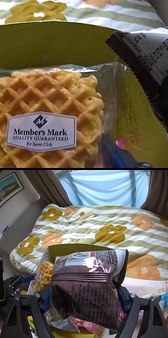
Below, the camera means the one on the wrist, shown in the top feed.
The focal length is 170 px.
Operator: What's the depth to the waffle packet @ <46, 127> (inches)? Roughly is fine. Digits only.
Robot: 4
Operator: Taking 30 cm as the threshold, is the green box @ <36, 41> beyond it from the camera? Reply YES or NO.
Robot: NO
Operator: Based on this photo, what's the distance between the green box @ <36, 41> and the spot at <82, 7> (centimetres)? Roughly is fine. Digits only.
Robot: 62
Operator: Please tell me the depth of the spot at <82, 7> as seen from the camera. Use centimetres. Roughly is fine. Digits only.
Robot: 75
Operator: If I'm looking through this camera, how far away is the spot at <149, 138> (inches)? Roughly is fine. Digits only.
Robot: 9
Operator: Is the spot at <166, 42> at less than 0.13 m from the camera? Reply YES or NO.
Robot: YES
